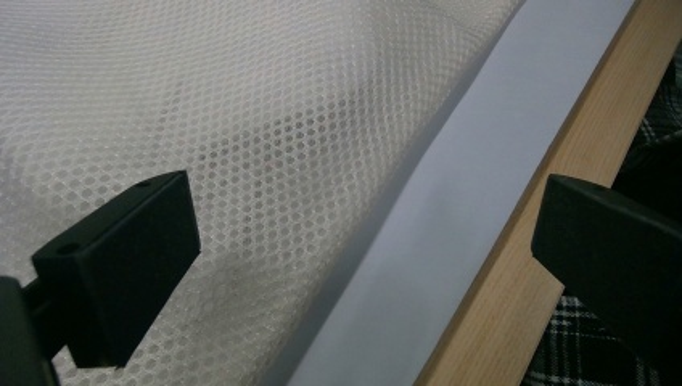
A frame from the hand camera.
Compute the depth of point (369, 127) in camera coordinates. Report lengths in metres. 0.142 metres
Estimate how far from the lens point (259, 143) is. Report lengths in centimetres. 13.7 centimetres
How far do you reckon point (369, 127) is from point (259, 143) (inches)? 1.7 inches
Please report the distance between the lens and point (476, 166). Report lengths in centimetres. 15.0 centimetres
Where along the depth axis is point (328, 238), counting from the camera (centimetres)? 12.3 centimetres
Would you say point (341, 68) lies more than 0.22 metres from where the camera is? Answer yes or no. No
